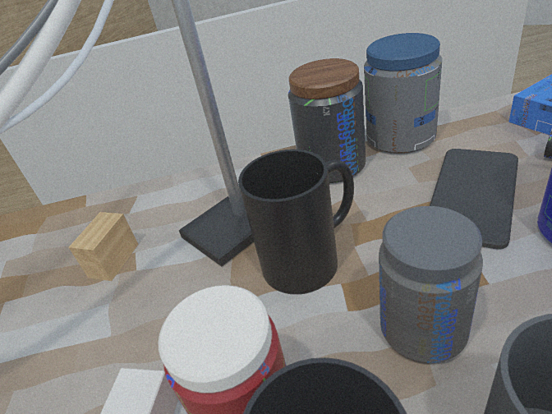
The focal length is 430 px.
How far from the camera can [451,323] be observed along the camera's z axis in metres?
0.282

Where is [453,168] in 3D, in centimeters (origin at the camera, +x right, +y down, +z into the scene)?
(19.5, -4.2, 47.7)

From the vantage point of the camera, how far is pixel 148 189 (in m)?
0.564

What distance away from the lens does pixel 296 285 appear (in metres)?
0.377

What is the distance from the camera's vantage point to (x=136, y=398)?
0.290 m

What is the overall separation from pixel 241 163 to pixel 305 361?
376 mm

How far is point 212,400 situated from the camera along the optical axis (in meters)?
0.235

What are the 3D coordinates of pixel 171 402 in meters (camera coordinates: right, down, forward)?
(-0.077, 0.145, 0.311)

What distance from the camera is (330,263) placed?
1.249 ft

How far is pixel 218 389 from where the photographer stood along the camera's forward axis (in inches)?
9.10

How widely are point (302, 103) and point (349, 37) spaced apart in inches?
19.05

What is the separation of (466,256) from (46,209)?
52.6 centimetres

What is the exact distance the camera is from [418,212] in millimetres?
292

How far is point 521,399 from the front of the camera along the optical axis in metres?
0.272

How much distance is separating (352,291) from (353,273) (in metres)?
0.021

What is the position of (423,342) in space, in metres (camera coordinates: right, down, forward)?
(0.101, 0.093, 0.297)

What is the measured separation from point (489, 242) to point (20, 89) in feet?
1.281

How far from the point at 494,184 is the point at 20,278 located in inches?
20.43
